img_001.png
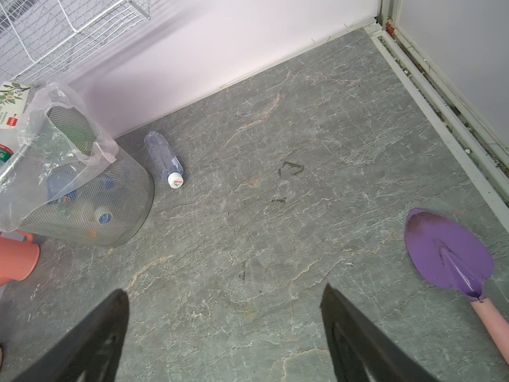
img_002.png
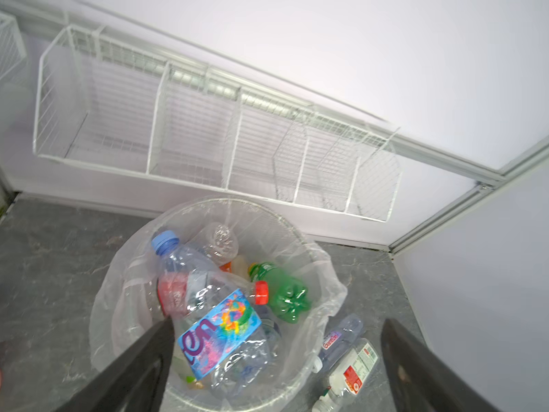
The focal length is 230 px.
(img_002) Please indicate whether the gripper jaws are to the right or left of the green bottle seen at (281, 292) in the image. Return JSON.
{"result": "left"}
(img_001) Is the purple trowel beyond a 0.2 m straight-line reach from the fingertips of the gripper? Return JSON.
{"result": true}
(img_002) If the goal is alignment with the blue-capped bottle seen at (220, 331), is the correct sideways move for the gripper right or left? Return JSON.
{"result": "left"}
